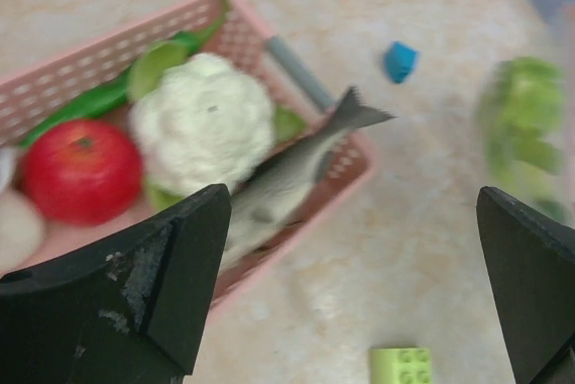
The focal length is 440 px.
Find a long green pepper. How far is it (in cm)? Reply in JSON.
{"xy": [101, 100], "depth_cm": 33.8}
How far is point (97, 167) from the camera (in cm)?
29.4
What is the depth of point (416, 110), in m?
0.509
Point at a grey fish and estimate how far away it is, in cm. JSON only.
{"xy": [281, 182], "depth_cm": 33.8}
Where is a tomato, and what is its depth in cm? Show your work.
Pixel: (83, 167)
Endpoints: (82, 119), (82, 225)
Size in pixels = 225 - 119 = 106 px
True size: about 7.5 cm
Distance from the camera = focal length * true size / size in pixels = 440 * 7.5 / 106 = 31.1 cm
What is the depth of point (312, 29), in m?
0.503
